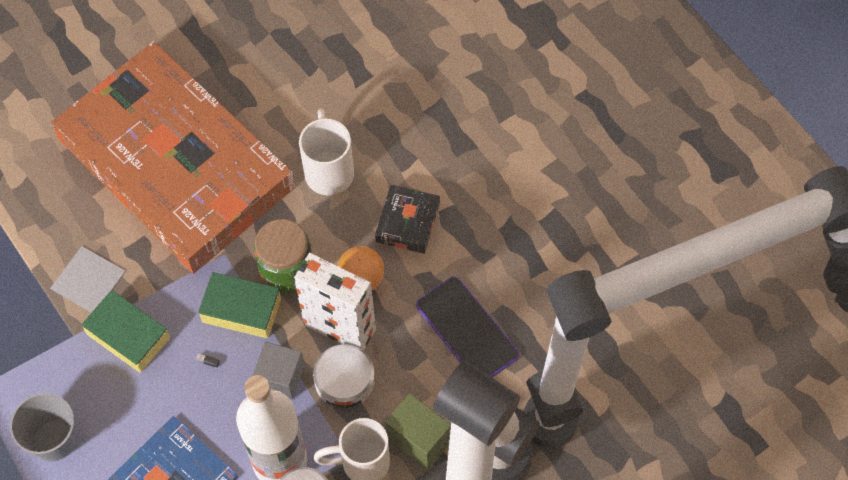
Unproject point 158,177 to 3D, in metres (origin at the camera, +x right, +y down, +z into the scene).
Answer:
(-0.387, -0.091, 2.386)

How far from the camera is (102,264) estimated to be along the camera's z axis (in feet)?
7.83

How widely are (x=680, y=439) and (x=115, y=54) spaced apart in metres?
1.04

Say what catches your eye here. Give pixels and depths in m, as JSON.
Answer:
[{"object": "phone", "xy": [467, 327], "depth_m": 2.332}, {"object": "tile", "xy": [87, 279], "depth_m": 2.377}]

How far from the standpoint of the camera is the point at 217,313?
2.31m

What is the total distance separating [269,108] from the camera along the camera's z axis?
2.50 meters

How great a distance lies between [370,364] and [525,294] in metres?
0.25

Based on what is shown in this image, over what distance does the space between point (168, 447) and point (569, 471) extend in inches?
21.79

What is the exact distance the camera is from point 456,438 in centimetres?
189.4

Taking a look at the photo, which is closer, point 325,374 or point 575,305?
point 575,305

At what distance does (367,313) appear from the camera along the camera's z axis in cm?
224.7

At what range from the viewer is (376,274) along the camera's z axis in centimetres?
232.3

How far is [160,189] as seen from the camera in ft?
7.80

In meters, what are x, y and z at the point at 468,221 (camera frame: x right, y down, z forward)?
(0.065, -0.027, 2.411)

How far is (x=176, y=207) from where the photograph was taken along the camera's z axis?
2.37 metres

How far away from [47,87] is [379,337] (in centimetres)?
66.1

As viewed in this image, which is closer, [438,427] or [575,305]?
[575,305]

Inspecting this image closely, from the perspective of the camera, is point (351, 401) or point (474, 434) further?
point (351, 401)
